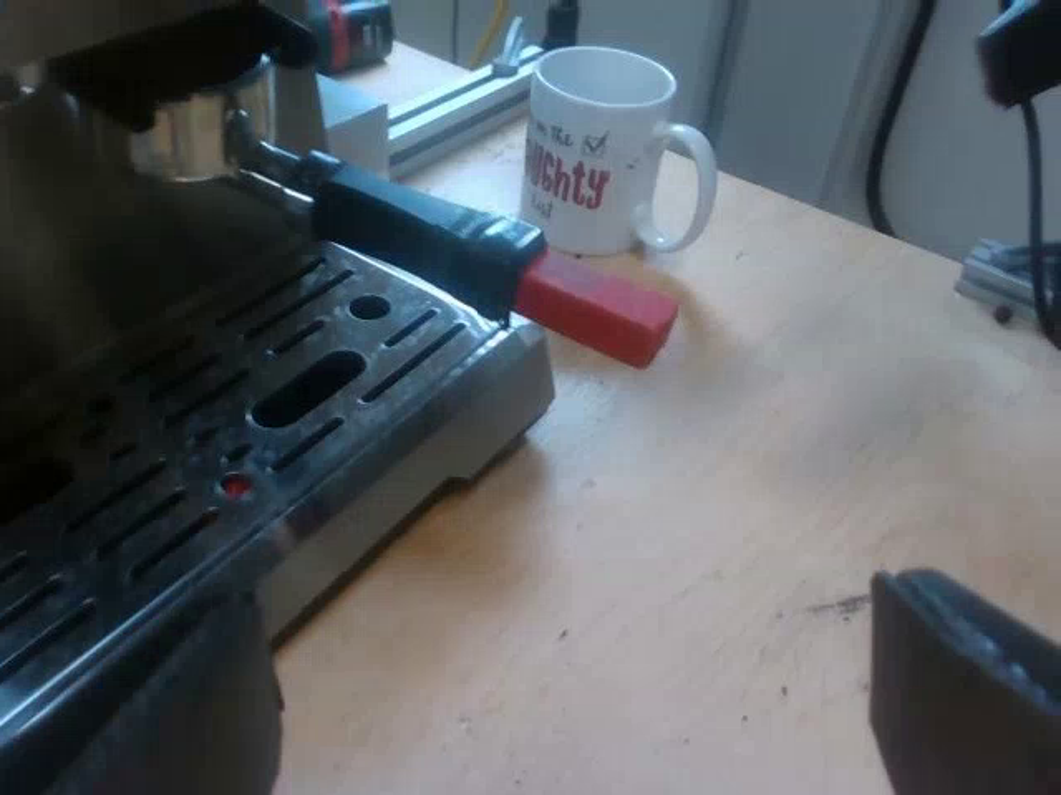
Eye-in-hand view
Estimate the white mug's real width, not how big it looks in the image. Answer in mm. 106
What is the distance between the camera and the espresso machine in mm? 395
What's the straight distance from the white mug @ (599, 128) over to the espresso machine @ (226, 380) in mm? 254
